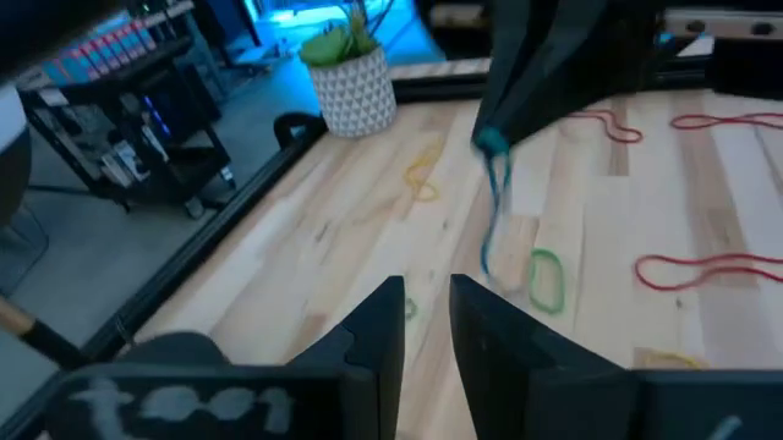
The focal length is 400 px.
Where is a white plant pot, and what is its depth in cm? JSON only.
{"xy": [355, 91], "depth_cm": 64.0}
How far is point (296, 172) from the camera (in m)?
0.644
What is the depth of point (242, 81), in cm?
396.0
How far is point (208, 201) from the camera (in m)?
2.311
